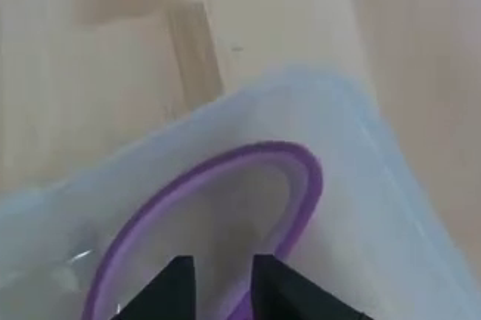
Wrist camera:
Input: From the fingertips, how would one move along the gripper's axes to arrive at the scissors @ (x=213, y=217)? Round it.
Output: Go 0 cm left, 0 cm up and 3 cm forward.
